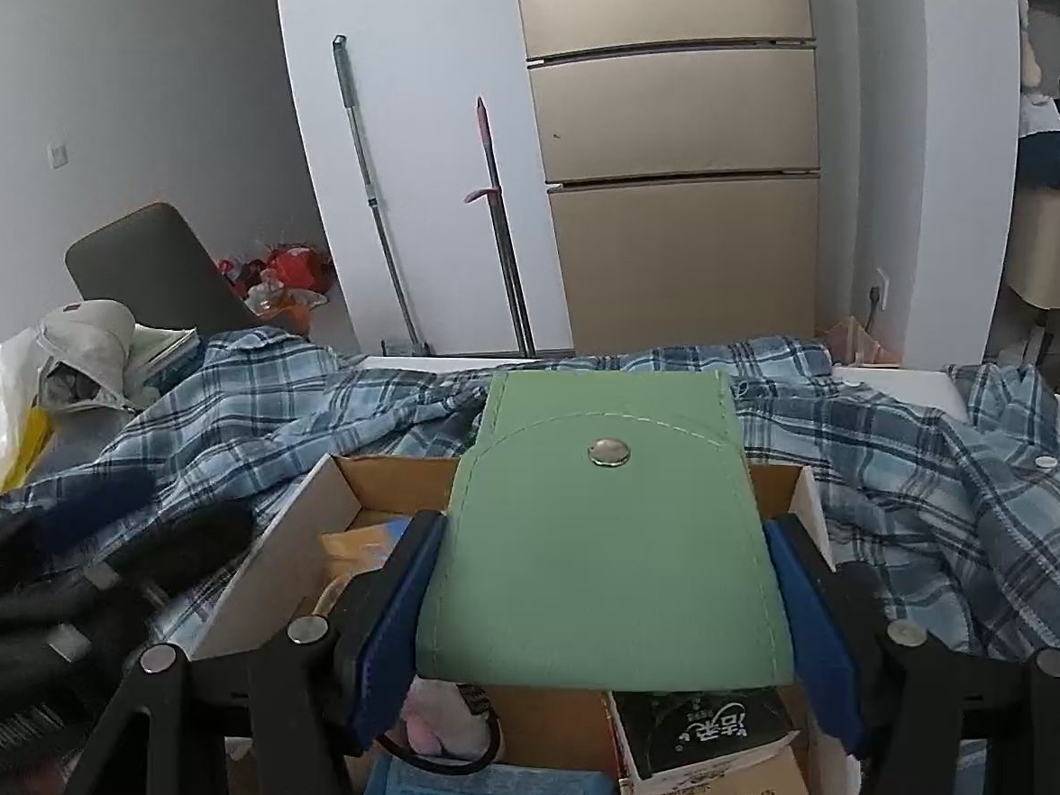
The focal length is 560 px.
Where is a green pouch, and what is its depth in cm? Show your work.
Position in the image: (603, 542)
Endpoints: (445, 533), (762, 531)
Apparent span = √((762 - 445)² + (533 - 531)²) = 317 px
Physical span ≈ 6.9 cm
Distance from the camera = focal length · physical span / apparent span = 560 · 6.9 / 317 = 12.2 cm
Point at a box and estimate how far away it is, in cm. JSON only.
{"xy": [279, 567], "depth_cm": 21.9}
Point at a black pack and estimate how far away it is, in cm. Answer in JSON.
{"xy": [702, 731], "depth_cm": 13.1}
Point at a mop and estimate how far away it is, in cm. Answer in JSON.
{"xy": [374, 199], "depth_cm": 158.9}
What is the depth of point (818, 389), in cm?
32.9
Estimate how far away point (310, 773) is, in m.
0.045
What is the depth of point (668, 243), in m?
1.048
